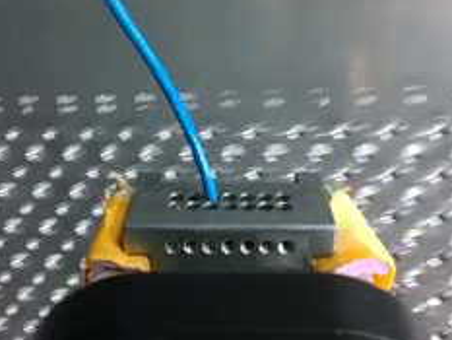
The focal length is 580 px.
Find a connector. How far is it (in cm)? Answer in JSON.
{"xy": [229, 212], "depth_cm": 11.8}
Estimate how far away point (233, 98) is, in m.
0.263
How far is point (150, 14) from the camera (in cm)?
26.0
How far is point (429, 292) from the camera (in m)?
0.269
